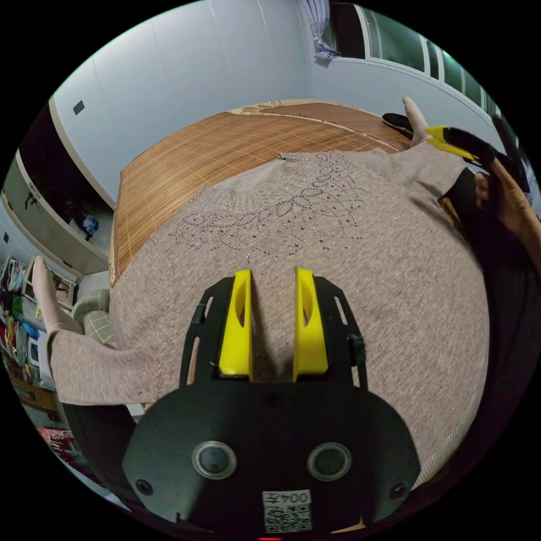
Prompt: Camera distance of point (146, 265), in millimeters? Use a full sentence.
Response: The camera is separated from point (146, 265) by 239 mm.

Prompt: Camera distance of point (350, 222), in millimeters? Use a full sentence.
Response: The camera is separated from point (350, 222) by 240 mm.

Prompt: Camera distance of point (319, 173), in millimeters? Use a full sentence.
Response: The camera is separated from point (319, 173) by 302 mm.

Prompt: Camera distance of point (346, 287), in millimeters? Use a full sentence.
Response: The camera is separated from point (346, 287) by 197 mm.

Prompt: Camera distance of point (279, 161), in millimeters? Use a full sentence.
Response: The camera is separated from point (279, 161) by 339 mm.

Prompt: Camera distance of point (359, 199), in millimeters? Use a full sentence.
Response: The camera is separated from point (359, 199) by 263 mm.

